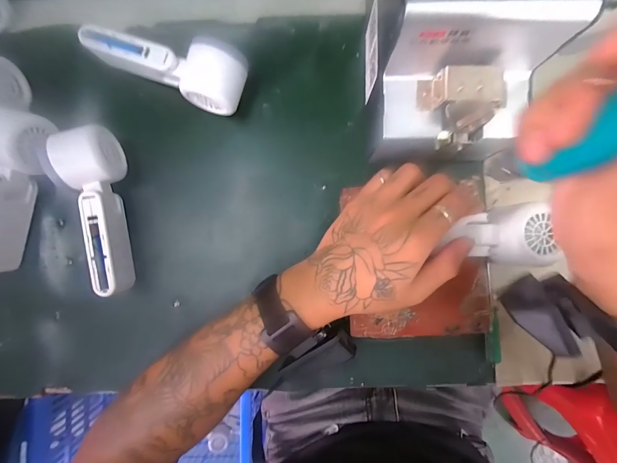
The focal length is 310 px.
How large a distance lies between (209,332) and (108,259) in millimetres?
126

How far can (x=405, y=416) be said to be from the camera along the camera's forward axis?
0.409 m

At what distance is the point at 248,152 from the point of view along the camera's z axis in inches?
13.72

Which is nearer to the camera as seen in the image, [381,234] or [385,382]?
[381,234]

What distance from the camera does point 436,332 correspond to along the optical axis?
0.290m

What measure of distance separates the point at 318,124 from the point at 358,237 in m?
0.177

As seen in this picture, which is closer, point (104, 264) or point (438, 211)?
point (438, 211)

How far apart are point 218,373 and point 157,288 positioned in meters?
0.126

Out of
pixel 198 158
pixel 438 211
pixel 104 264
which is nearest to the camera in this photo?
pixel 438 211

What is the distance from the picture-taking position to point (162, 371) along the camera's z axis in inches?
10.44

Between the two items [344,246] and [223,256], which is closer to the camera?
[344,246]

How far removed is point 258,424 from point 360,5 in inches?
23.48

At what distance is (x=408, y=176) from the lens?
255 mm

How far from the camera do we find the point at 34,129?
291mm

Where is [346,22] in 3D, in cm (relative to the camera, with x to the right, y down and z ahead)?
(4.1, -22.8, 33.7)

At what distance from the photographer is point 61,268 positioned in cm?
32.6

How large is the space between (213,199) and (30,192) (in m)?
0.180

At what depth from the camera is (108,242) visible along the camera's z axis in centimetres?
29.6

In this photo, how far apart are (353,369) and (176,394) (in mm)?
169

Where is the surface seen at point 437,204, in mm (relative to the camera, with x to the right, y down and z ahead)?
(100, -21, 238)

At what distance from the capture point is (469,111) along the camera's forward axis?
0.800 ft

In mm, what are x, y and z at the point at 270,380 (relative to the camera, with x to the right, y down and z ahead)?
(-38, 147, 305)

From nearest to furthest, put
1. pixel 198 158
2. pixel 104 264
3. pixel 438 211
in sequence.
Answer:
pixel 438 211
pixel 104 264
pixel 198 158
